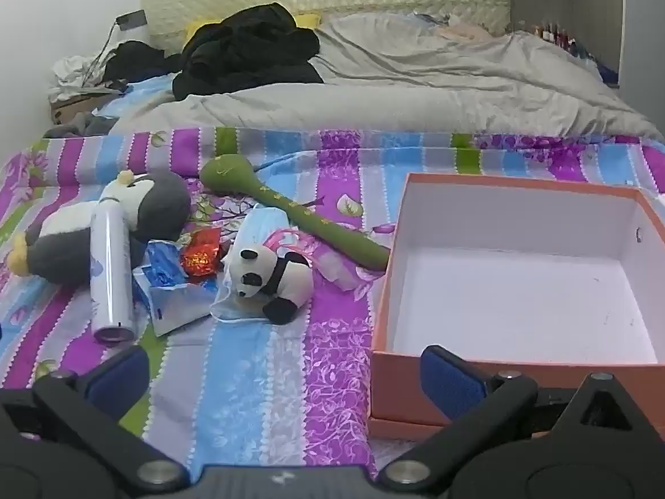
To stretch a string straight from the camera to one object, which needs the longer string, the small panda plush at [257, 270] or the long green soft toy?

The long green soft toy.

If the grey penguin plush at [55, 247] should be pushed away from the long green soft toy, do the fingers go on its left or right side in the camera image?

Right.

With one ping from a sonar on the camera, would it pick up the echo off the small panda plush at [257, 270] before the one off the long green soft toy?

Yes.

An arrow drawn on the photo from the small panda plush at [257, 270] to the grey penguin plush at [55, 247] points which way horizontally, left or right?

Left.

From which side should air be blown at the long green soft toy to move it away from the photo's middle, left or right?

Right.

In top-left-origin pixel coordinates, would checking whether the y of the small panda plush at [257, 270] is below the y of the long green soft toy numerically return true?

No.

